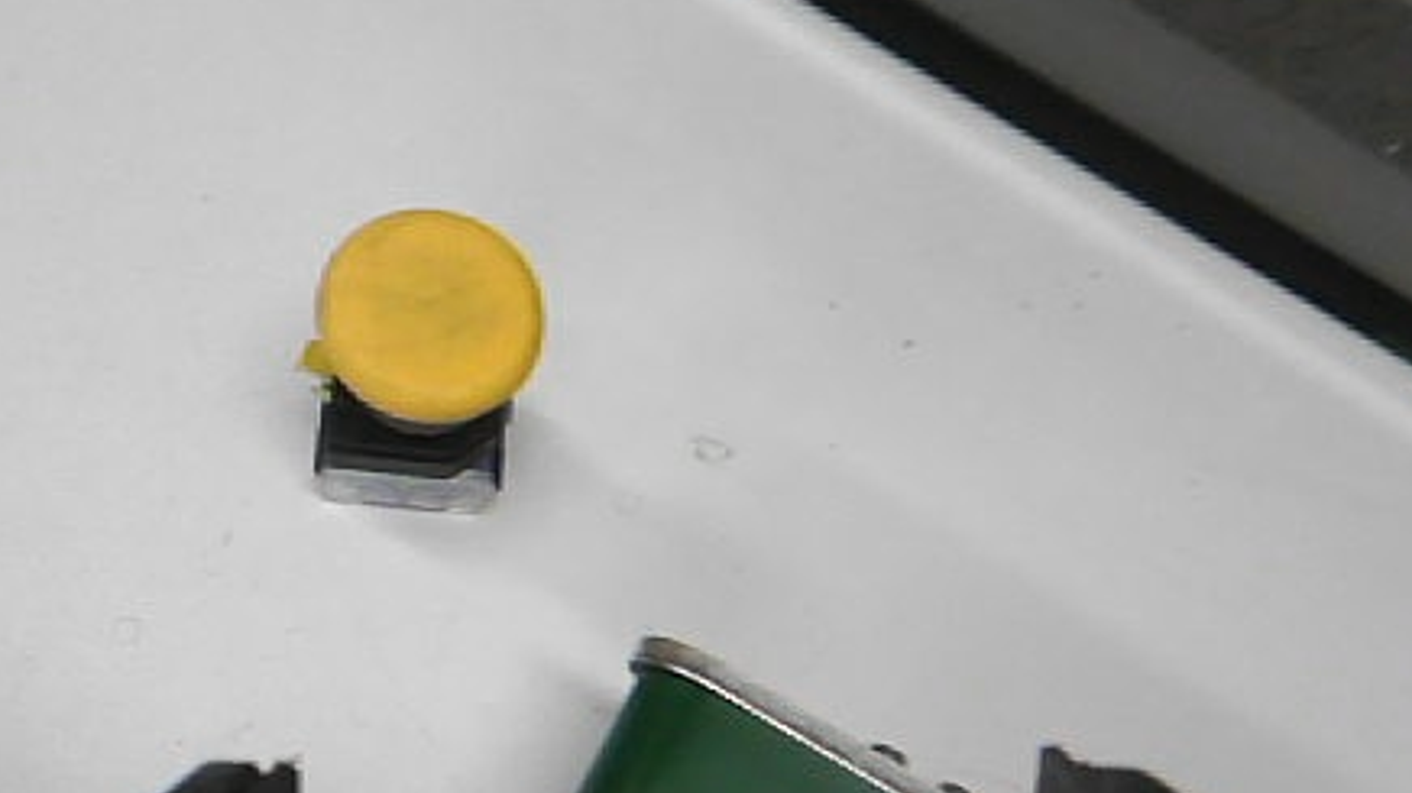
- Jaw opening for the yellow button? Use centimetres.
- about 3.8 cm
